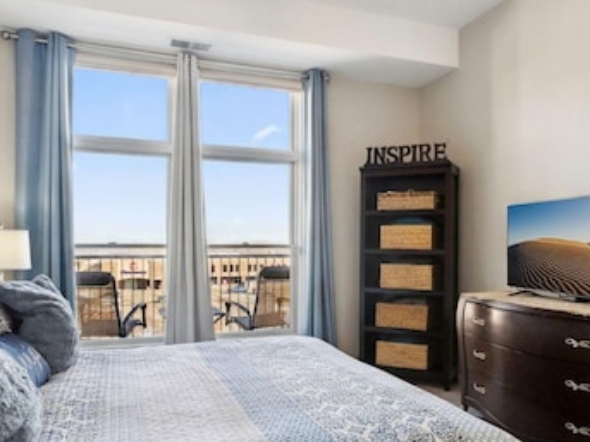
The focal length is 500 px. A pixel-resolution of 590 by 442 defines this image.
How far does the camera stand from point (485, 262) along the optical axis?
3.68 m

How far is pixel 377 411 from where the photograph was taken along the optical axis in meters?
1.43

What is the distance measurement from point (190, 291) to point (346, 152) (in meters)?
1.76

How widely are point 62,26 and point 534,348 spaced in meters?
3.48

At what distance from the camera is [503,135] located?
354 centimetres

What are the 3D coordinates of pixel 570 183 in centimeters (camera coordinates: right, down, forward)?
(168, -23, 296)

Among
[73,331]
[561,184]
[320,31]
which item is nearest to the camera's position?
[73,331]

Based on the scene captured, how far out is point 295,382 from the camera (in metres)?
1.78

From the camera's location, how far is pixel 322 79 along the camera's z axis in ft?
13.6

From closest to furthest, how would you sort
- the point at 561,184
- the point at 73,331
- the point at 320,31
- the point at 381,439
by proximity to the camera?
the point at 381,439 < the point at 73,331 < the point at 561,184 < the point at 320,31

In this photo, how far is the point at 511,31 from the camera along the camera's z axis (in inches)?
137

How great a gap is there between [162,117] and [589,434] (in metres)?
3.46

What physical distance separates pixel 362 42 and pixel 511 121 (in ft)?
4.04

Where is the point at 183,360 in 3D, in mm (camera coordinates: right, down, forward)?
(-495, 628, 2249)

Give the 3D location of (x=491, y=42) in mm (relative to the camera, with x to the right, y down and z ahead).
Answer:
(1461, -1320, 3669)

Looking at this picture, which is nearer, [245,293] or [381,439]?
[381,439]

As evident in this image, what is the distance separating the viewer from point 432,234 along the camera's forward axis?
3.78m

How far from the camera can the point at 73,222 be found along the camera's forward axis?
3528 millimetres

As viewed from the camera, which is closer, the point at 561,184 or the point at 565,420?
the point at 565,420

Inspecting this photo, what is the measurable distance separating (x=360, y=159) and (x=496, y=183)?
1.21 m

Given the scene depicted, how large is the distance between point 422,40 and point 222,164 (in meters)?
1.86

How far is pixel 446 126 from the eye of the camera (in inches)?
165
